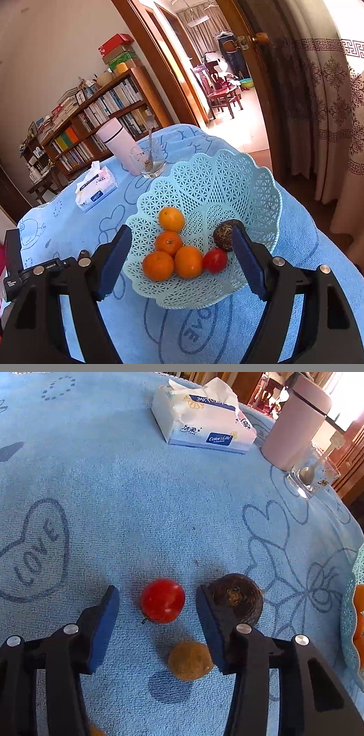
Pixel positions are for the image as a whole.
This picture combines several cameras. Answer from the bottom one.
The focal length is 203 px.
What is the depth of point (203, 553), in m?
0.154
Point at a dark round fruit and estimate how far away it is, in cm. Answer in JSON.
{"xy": [238, 597], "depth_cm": 11.9}
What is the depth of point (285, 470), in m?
0.267
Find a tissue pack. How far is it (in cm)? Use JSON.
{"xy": [201, 417], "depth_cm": 19.3}
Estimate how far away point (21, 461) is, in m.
0.150
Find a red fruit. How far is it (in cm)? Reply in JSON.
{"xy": [162, 601], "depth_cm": 11.0}
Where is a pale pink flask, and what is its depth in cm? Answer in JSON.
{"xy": [295, 423], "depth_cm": 20.3}
